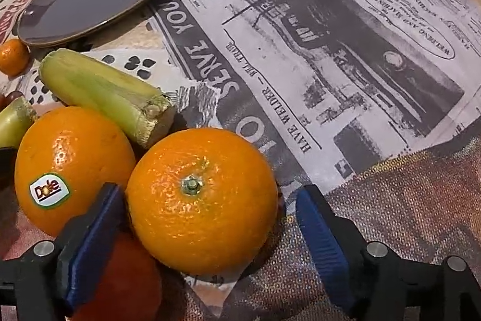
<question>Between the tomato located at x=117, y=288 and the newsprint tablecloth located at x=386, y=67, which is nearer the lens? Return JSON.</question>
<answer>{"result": "tomato"}</answer>
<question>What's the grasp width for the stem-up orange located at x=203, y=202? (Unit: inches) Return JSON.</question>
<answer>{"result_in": 2.3}</answer>
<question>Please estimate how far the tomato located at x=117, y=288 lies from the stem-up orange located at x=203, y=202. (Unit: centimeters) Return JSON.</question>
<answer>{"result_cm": 4.5}</answer>
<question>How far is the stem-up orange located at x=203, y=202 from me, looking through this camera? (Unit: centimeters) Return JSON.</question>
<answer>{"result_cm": 10.0}</answer>
